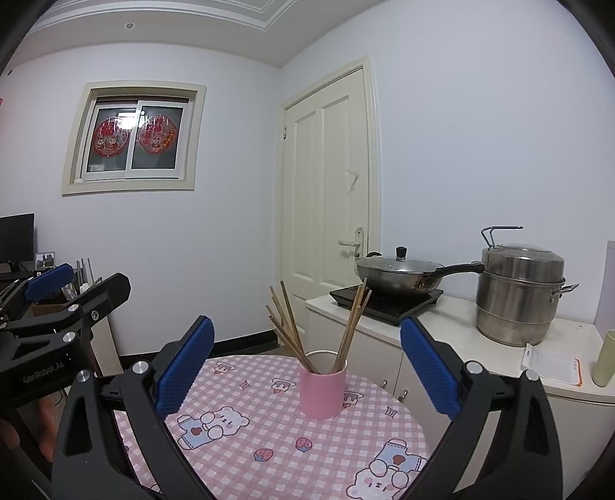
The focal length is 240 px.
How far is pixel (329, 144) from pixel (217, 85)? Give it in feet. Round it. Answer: 4 ft.
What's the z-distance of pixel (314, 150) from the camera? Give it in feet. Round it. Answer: 5 ft.
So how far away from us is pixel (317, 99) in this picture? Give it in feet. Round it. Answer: 5 ft.
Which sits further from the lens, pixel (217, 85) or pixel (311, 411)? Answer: Pixel (217, 85).
